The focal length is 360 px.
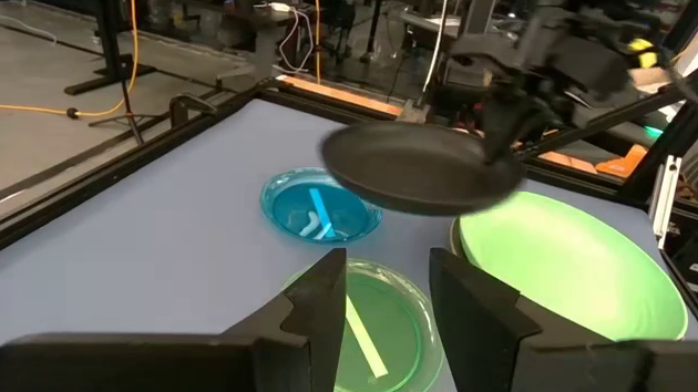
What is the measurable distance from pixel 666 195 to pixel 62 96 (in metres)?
3.180

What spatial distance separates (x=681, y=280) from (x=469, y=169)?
14.60 inches

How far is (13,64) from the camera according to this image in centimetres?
269.9

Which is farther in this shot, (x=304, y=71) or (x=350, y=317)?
(x=304, y=71)

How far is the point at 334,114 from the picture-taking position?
2.317 ft

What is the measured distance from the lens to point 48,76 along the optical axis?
2.647 metres

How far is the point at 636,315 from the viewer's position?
39.2cm

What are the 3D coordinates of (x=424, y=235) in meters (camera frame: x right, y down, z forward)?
(0.097, 0.051, 0.460)

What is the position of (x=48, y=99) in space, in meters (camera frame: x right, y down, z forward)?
(-2.002, -0.645, 2.393)

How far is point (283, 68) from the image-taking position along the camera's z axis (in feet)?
7.727

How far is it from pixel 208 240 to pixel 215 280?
5.8cm

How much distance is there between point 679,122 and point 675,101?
0.131 feet

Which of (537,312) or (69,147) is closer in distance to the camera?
(537,312)

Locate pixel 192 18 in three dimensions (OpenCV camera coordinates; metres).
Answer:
(-1.542, -1.748, 3.533)

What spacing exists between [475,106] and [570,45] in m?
0.334

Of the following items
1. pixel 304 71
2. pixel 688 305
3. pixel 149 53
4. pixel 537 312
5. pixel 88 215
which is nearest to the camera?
pixel 537 312

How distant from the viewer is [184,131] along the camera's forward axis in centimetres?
55.1

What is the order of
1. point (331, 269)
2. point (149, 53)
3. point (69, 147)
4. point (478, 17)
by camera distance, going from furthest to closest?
point (149, 53) → point (69, 147) → point (478, 17) → point (331, 269)

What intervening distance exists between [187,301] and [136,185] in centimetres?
20.1

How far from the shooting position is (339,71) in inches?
137.77

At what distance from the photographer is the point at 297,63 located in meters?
2.392

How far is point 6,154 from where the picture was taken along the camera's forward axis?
6.060 feet

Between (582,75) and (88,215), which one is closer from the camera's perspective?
(582,75)
